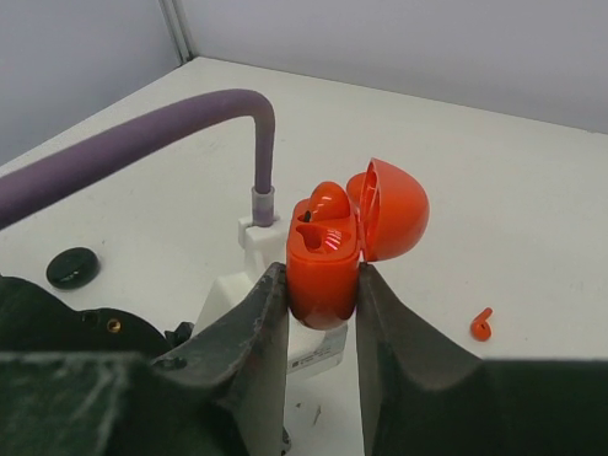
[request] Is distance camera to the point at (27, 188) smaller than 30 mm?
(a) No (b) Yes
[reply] a
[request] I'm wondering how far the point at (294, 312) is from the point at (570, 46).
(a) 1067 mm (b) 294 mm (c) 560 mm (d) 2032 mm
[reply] c
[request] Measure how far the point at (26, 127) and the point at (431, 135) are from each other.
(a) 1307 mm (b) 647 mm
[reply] b
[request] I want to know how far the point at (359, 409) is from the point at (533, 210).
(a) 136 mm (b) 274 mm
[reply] b
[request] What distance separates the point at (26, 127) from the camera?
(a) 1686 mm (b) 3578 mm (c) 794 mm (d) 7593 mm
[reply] c
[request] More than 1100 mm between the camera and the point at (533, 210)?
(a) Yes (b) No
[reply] b
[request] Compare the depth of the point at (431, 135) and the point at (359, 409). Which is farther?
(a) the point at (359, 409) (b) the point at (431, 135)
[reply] b
